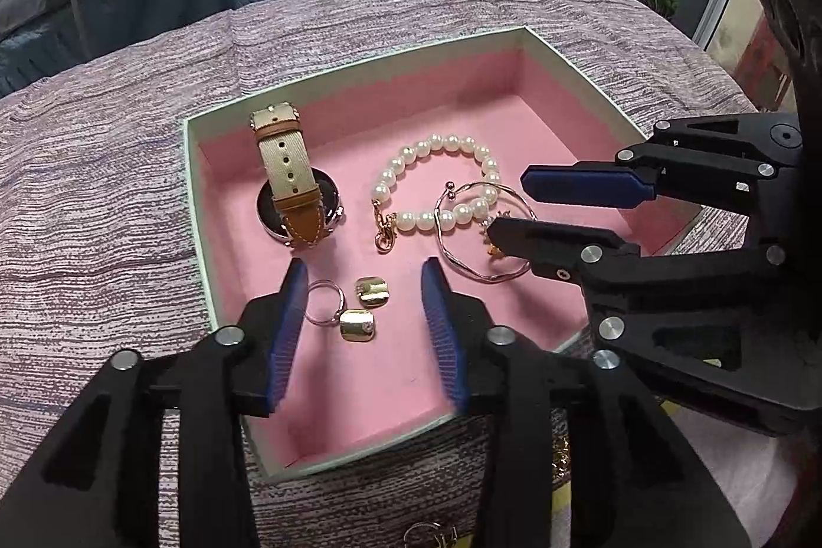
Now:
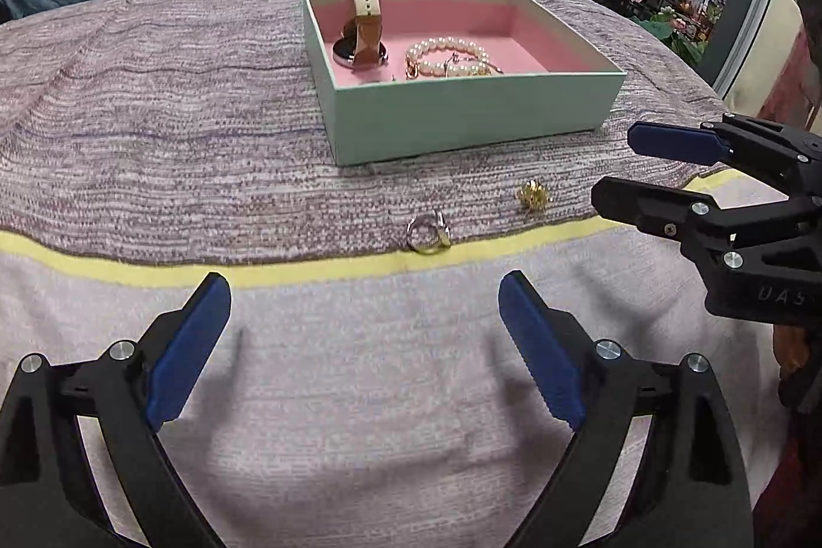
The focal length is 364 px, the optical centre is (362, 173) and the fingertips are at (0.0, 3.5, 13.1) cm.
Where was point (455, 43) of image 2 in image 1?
[443, 142]
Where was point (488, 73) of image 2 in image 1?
[504, 206]
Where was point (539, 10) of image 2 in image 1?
[553, 59]
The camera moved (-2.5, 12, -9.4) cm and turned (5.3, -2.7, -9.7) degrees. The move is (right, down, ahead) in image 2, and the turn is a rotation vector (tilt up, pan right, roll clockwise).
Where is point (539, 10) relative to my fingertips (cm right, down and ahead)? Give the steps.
Same point in image 1: (553, 59)
Lens distortion: too large to triangulate
Estimated depth ≈ 26.4 cm
Right of the camera ≈ 15.2 cm
Down from the camera ≈ -14.0 cm
Offset = (right, down, depth) − fingertips = (15.2, -14.0, 26.4) − (0.0, 3.5, 13.1) = (15.2, -17.5, 13.3) cm
Between the fingers? no
